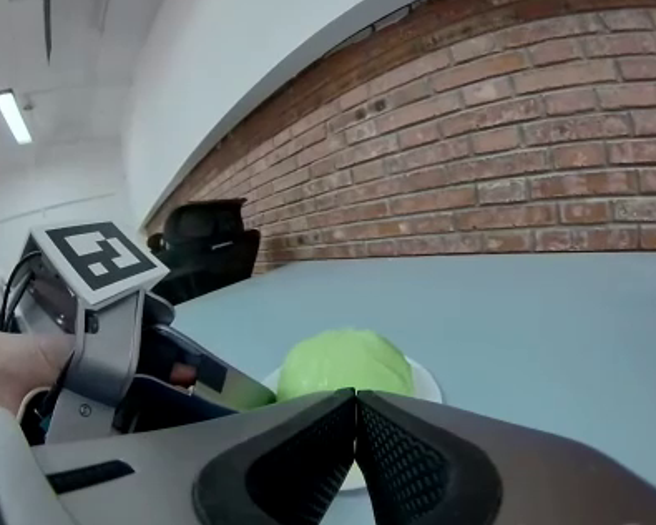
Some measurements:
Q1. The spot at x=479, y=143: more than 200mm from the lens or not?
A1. Yep.

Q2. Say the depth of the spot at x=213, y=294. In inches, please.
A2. 29.9in or so.

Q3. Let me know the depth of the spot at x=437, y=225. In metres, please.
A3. The camera is 0.595m from the spot at x=437, y=225.

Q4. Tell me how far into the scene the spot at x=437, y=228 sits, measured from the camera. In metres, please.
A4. Close to 0.597m.

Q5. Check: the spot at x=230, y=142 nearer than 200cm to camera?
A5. Yep.

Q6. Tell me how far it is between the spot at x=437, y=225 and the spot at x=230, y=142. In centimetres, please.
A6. I'd say 110.2cm.

